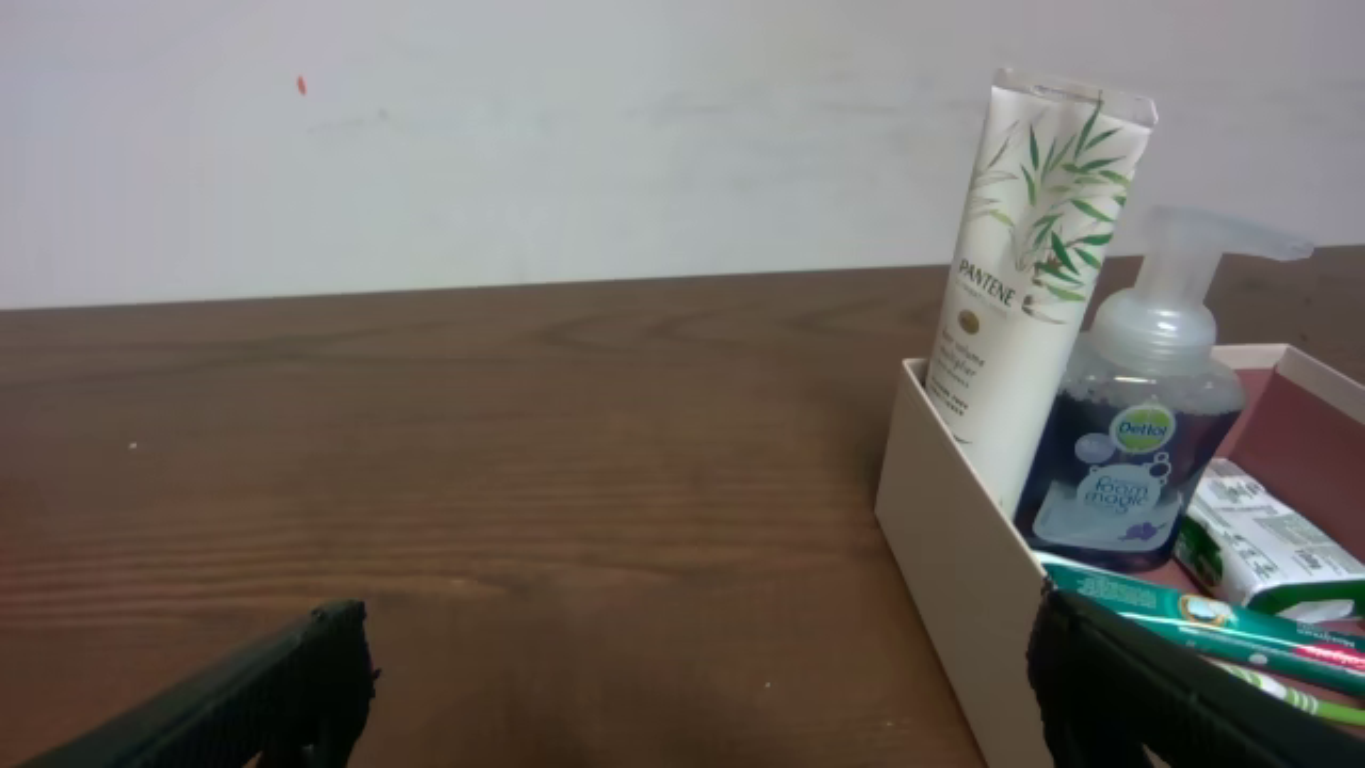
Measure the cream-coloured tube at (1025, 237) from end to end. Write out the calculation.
True span: about 12.8 cm
Edges: (954, 434), (1080, 85)
Apparent span = sqrt((1080 - 954)^2 + (434 - 85)^2) = 371 px
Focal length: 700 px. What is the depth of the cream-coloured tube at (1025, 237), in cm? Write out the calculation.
Depth = focal length * true span / apparent span = 700 * 12.8 / 371 = 24.2 cm
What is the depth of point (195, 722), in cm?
6.2
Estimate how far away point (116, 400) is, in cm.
45.5
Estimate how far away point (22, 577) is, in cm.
32.5
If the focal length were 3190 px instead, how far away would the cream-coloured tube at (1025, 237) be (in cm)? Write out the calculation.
Depth = focal length * true span / apparent span = 3190 * 12.8 / 371 = 110.1 cm
